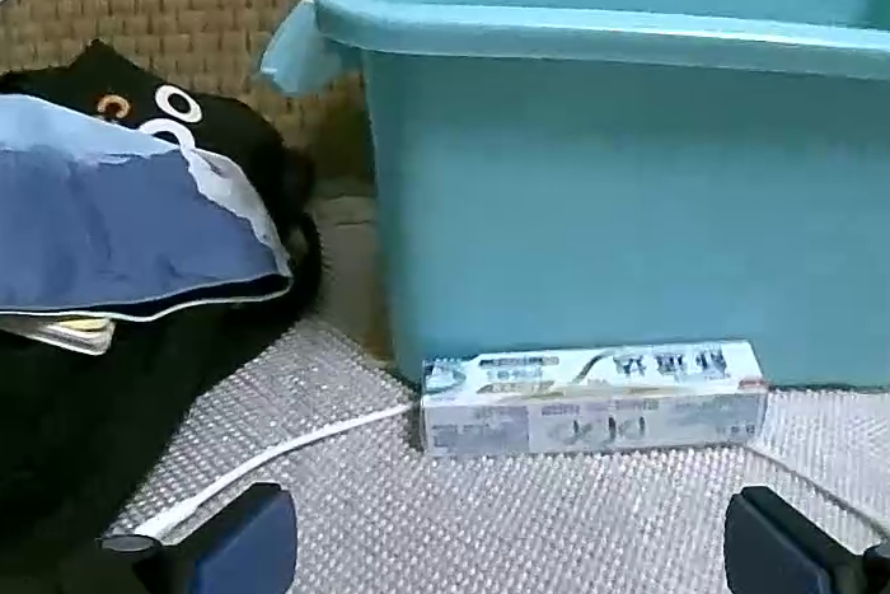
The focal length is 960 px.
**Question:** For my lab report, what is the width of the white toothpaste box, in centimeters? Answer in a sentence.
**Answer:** I'd estimate 3.6 cm.

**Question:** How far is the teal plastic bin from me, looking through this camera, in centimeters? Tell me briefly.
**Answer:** 29.4 cm or so.

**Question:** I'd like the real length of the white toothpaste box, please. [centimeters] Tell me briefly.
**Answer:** 12.2 cm.

